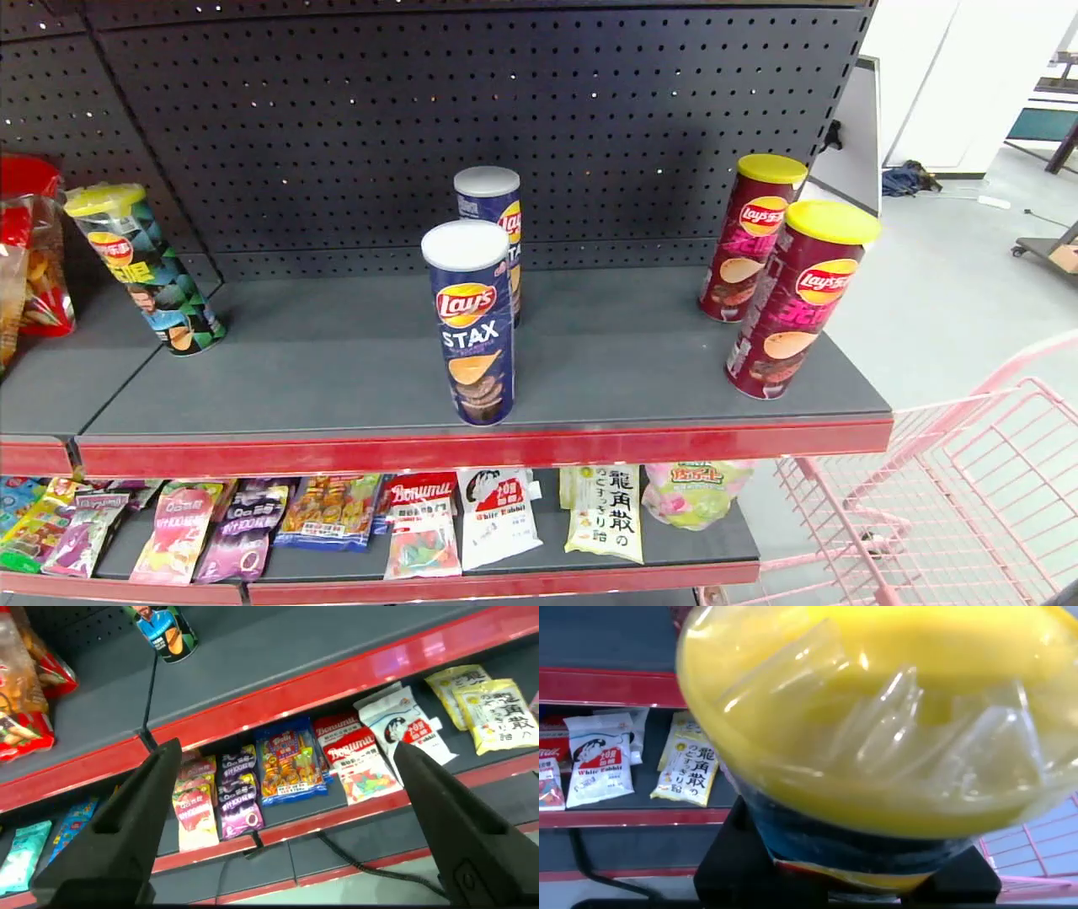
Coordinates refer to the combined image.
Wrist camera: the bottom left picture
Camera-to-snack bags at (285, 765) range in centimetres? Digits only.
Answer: 71.3
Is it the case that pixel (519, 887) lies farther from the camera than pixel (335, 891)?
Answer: Nope.
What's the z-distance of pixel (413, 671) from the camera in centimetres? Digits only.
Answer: 31.2
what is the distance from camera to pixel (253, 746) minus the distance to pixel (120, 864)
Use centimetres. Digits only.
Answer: 71.5
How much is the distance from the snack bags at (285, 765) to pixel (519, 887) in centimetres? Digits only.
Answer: 65.0
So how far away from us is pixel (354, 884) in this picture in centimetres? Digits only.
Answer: 96.5
